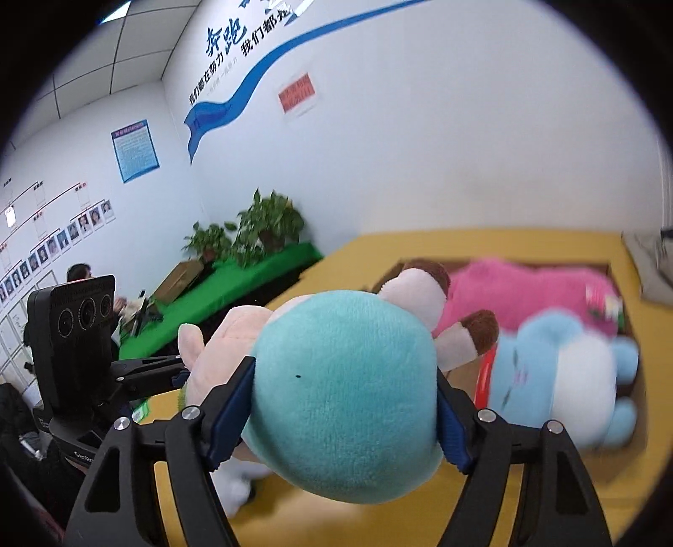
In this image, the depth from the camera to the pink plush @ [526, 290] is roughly 0.287m.
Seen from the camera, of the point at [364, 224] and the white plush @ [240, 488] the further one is the point at [364, 224].
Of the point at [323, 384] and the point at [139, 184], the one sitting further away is the point at [139, 184].
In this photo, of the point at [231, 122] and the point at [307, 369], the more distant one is the point at [231, 122].
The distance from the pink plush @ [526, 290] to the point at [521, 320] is 0.045m.
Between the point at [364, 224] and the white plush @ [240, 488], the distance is 1.092m.
